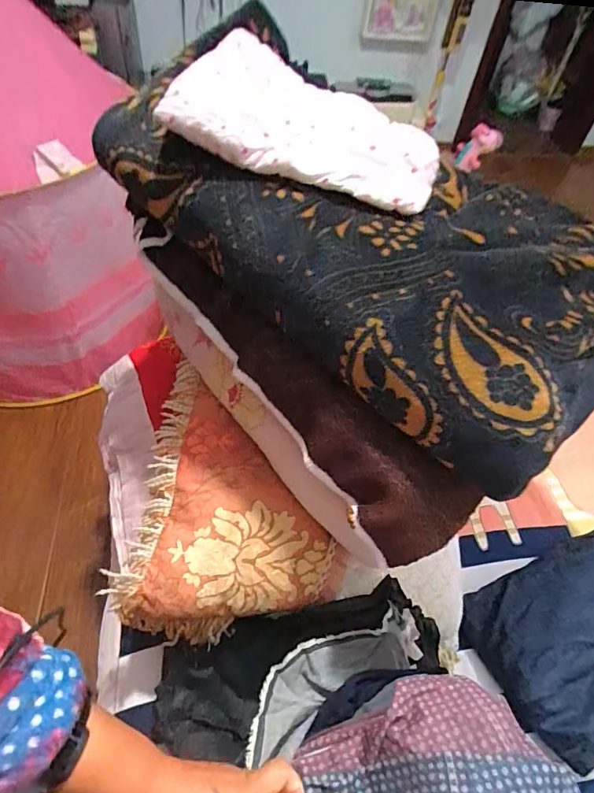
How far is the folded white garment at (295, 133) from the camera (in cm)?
56.7
